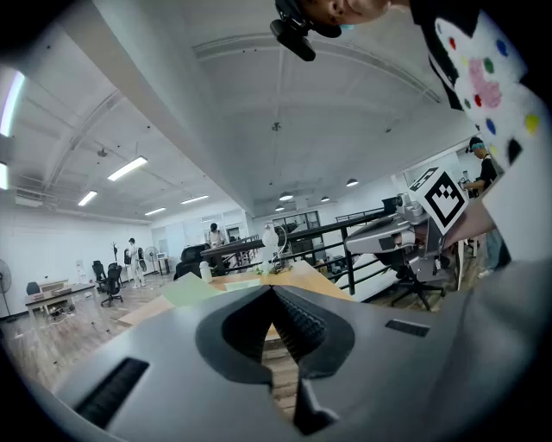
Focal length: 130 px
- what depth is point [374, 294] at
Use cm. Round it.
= 125
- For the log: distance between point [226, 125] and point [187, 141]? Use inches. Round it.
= 72
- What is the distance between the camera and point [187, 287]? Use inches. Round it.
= 25
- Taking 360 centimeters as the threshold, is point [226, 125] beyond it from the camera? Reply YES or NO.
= NO
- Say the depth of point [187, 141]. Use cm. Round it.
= 111
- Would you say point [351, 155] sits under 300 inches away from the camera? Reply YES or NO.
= YES
